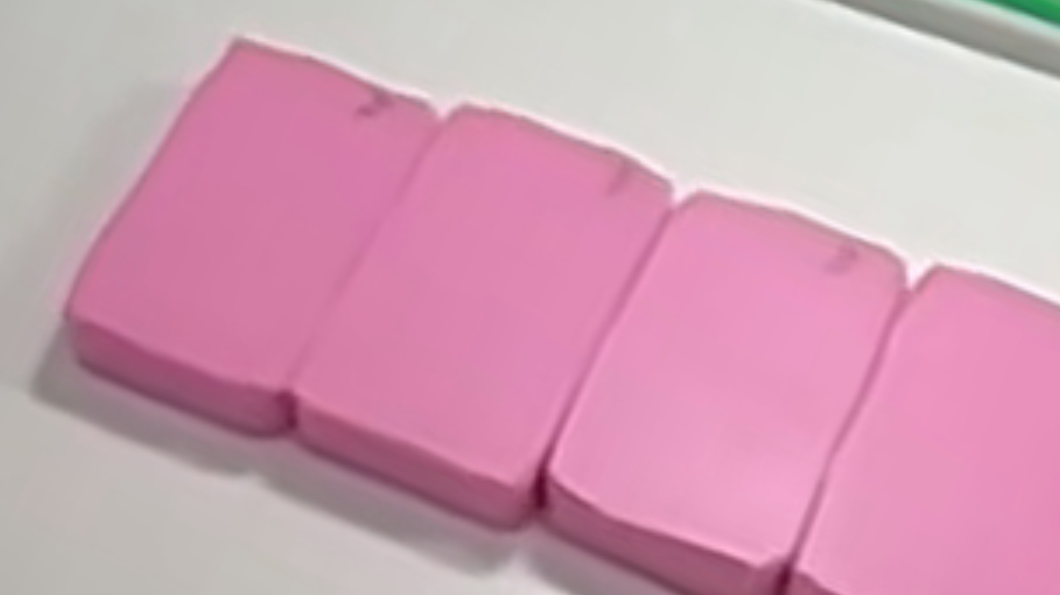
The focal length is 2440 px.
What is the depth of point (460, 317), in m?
0.43
